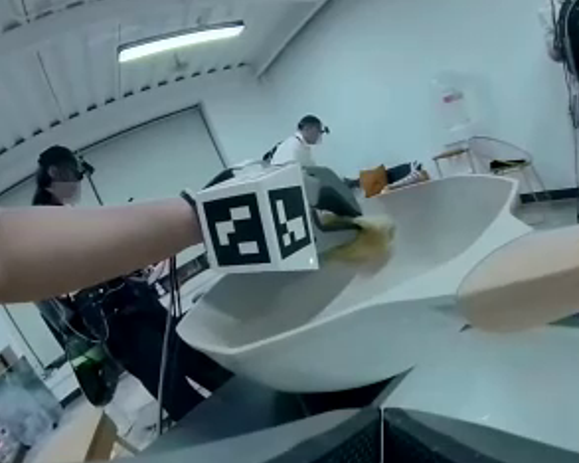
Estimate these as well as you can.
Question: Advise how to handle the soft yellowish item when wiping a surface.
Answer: Grip it firmly and press it lightly against the surface while moving it back and forth.

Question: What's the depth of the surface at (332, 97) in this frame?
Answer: about 365.6cm

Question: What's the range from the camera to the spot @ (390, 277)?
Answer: about 36.0cm

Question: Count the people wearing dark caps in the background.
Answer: There are two people wearing dark caps.

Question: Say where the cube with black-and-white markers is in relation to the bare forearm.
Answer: At the hand end of the forearm

